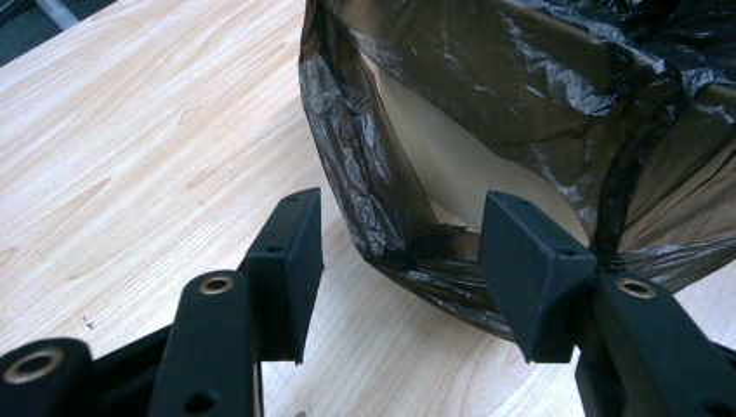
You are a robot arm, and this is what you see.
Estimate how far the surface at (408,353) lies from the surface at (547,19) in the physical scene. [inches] approximately 6 inches
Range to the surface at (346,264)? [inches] approximately 9 inches
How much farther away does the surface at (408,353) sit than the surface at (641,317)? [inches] approximately 5 inches
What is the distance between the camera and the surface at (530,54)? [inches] approximately 4 inches
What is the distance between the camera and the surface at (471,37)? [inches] approximately 5 inches
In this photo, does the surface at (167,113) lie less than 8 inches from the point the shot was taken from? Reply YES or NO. NO
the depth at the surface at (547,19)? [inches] approximately 4 inches
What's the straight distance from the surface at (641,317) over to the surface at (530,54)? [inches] approximately 3 inches
